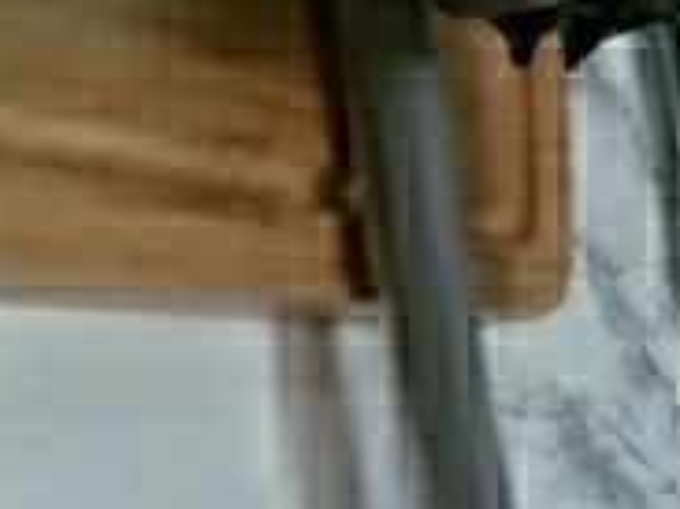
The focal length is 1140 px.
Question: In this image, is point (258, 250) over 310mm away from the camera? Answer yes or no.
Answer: no

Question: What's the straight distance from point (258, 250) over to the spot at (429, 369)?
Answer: approx 32mm

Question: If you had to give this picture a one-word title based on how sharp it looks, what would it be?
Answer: Blurry

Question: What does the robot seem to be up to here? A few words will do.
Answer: Unclear, perhaps some kitchen work

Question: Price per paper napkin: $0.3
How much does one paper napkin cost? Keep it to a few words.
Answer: $0.3 per napkin

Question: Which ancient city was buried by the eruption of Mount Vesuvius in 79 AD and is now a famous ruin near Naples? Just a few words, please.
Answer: Pompeii

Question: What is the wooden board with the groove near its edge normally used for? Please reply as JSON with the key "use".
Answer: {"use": "cutting food"}

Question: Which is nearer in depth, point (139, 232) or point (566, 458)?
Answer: Point (139, 232) is nearer.

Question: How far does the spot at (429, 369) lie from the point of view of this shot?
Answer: It's roughly 176mm from the lens.

